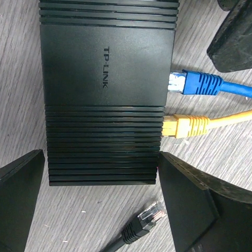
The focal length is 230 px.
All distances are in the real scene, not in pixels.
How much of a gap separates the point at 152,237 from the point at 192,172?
12.1 centimetres

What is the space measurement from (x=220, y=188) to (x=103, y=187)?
4.02 inches

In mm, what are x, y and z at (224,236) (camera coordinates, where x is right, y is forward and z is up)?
(29, 71, -33)

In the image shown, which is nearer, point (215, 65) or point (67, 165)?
point (215, 65)

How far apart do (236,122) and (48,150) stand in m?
0.12

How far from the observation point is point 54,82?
0.361 ft

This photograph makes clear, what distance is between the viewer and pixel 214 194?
79 mm

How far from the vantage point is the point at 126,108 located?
122mm

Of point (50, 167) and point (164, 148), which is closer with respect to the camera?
point (50, 167)

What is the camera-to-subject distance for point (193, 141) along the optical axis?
0.553ft

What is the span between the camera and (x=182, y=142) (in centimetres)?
16.7

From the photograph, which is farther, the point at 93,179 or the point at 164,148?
the point at 164,148

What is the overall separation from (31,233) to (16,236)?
0.294 ft

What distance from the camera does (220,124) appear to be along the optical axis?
0.15 metres

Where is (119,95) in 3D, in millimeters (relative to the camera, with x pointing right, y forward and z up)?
(-4, 118, 16)

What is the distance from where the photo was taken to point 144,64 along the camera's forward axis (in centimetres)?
11.5

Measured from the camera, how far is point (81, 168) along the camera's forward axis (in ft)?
0.43
